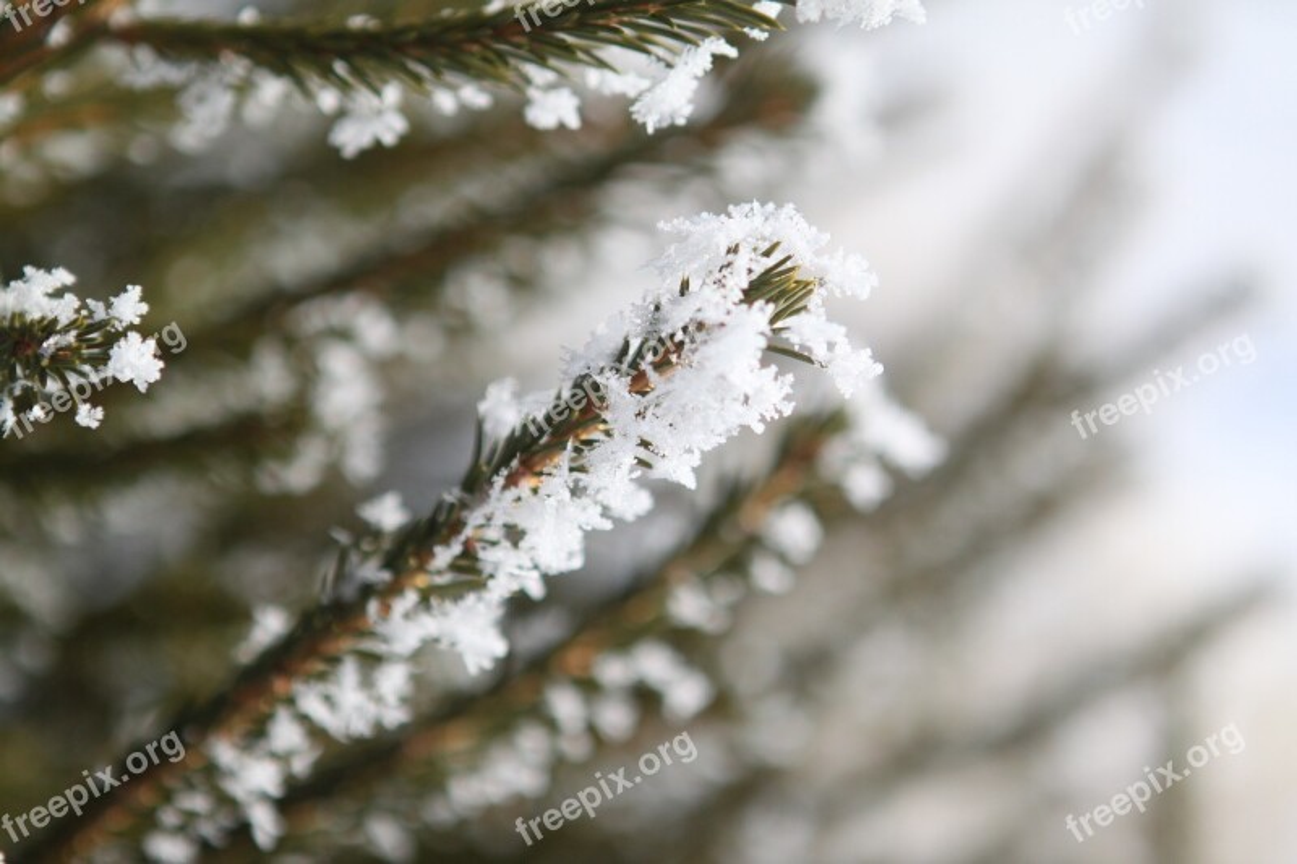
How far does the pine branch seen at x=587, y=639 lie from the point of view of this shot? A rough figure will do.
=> 0.15 metres.
